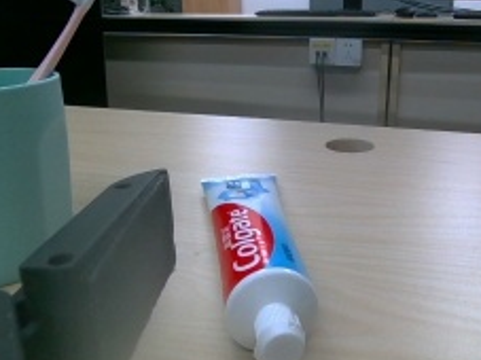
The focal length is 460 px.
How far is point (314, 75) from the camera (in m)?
1.527
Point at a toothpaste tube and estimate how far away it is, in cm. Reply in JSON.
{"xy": [268, 286], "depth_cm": 17.9}
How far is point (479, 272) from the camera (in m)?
0.248
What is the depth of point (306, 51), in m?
1.509
